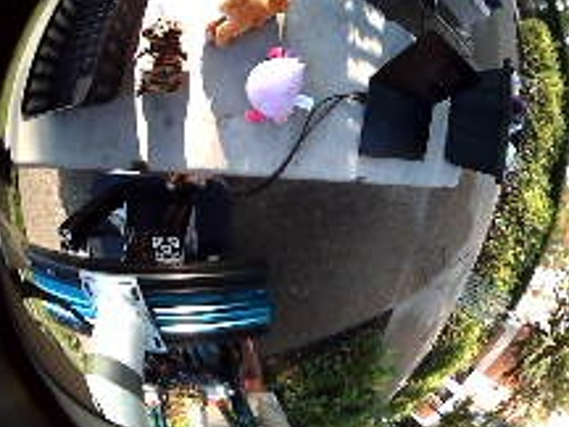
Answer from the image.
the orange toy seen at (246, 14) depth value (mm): 276
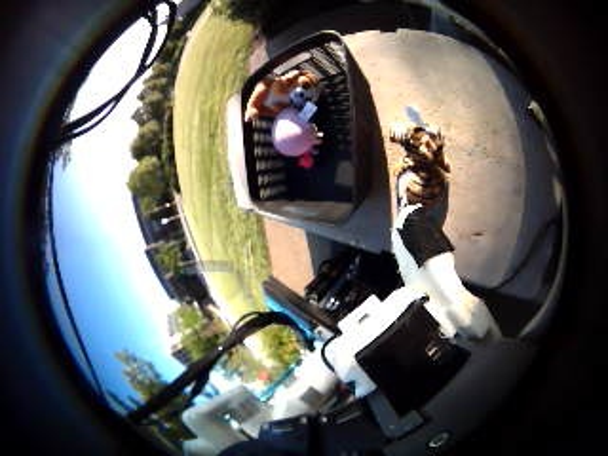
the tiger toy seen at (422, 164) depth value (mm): 172
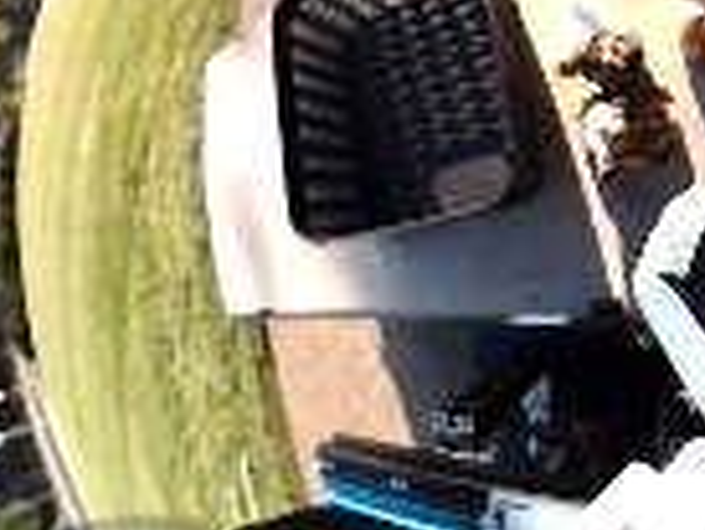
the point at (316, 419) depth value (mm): 1573
